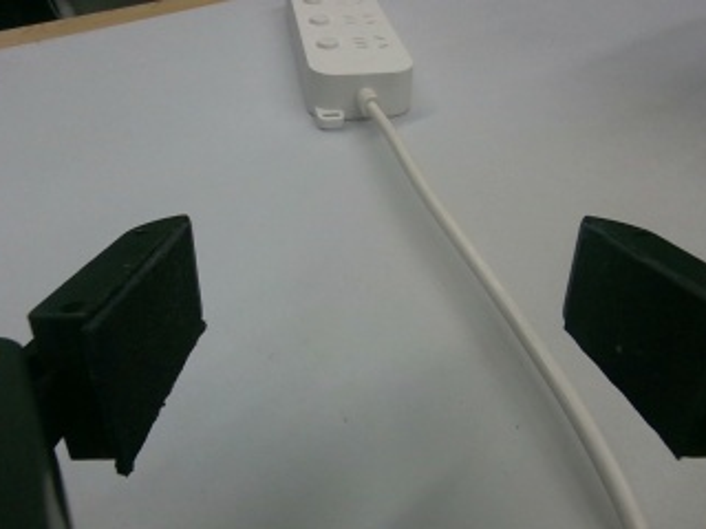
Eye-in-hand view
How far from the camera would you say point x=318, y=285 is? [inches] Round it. 9 inches
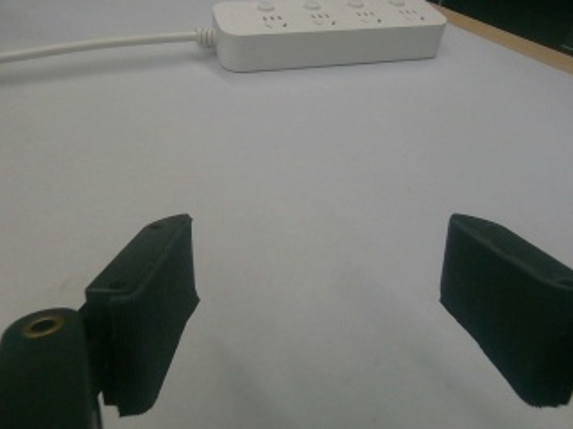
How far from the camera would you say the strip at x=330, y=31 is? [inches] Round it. 12 inches
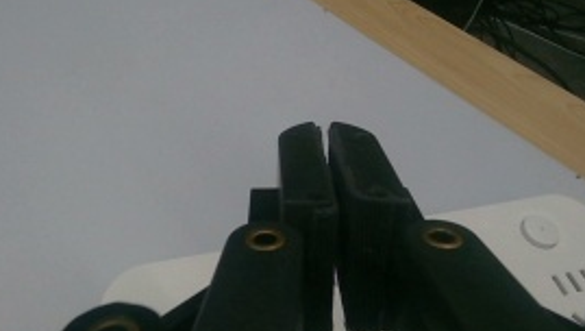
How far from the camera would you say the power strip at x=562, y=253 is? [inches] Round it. 8 inches
